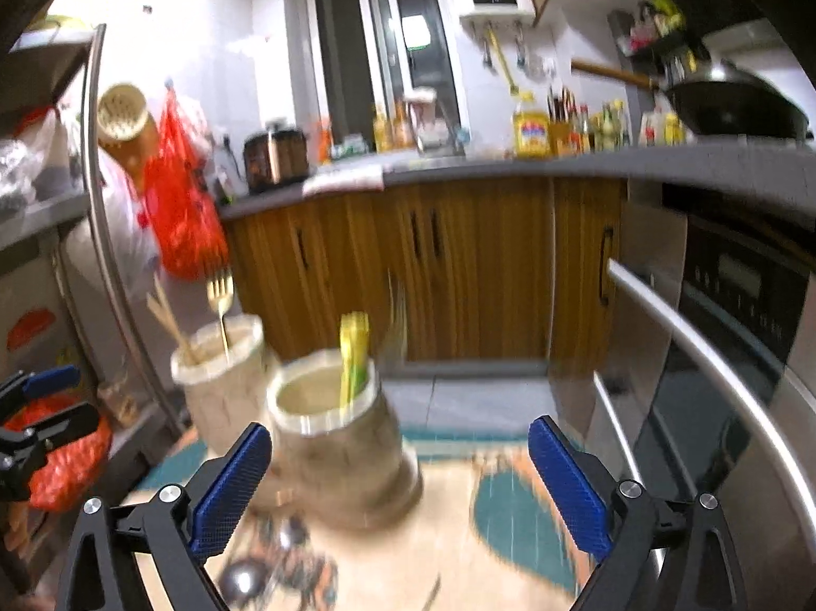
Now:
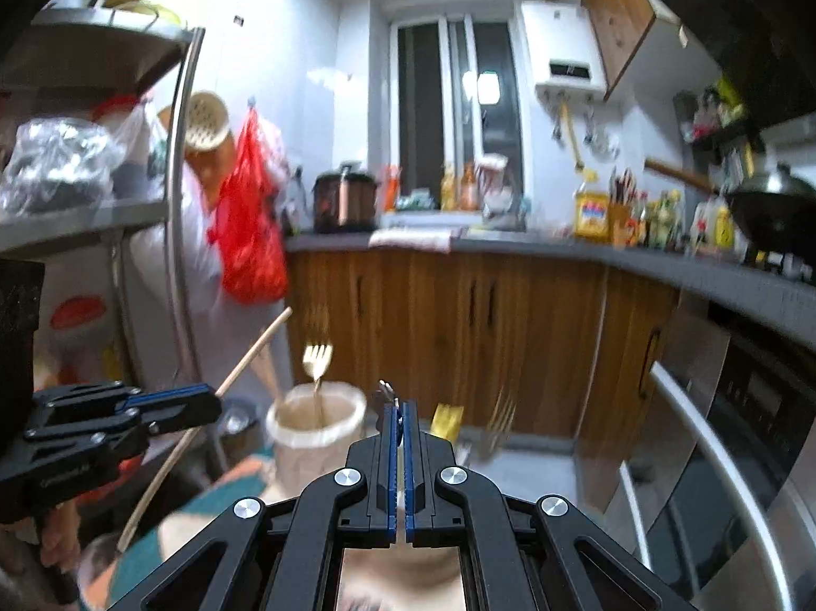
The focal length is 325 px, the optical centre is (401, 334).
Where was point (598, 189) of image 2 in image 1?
[536, 109]
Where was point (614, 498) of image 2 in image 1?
[594, 415]
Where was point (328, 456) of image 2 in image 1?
[226, 387]
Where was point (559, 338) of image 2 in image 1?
[512, 258]
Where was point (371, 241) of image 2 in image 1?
[304, 192]
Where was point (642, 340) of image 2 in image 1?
[595, 244]
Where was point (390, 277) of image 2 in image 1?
[329, 225]
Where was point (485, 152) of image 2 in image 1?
[415, 89]
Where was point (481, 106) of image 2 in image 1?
[408, 48]
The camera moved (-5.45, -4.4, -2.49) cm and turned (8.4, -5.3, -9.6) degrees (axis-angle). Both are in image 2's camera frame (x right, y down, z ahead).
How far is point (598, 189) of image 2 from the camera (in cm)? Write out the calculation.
Same point in image 1: (536, 109)
Lens distortion: too large to triangulate
Depth by eye ≈ 113.8 cm
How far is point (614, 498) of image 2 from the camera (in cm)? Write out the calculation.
Same point in image 1: (594, 415)
Lens distortion: too large to triangulate
Depth by eye ≈ 54.3 cm
